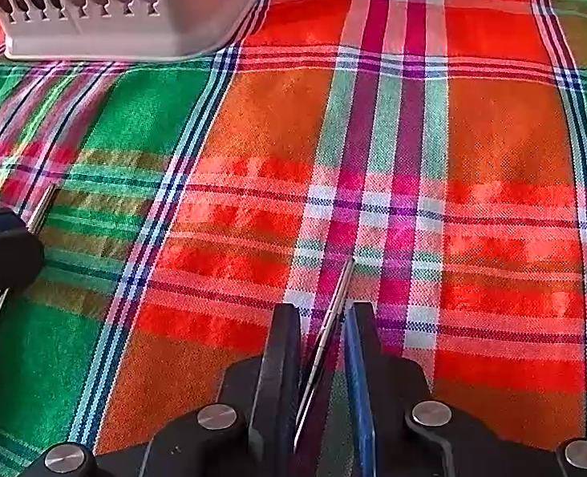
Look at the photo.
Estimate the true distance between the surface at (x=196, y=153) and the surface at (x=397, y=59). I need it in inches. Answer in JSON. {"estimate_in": 3.3}
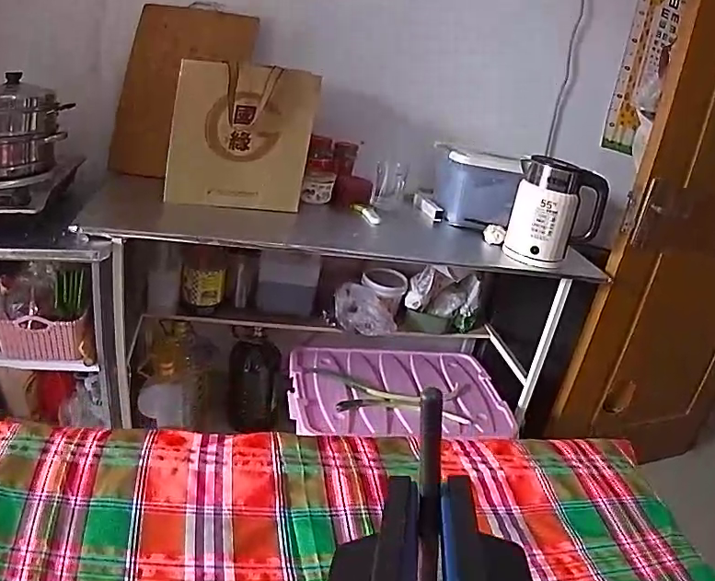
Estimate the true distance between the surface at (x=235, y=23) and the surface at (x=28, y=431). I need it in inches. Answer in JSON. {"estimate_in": 43.8}
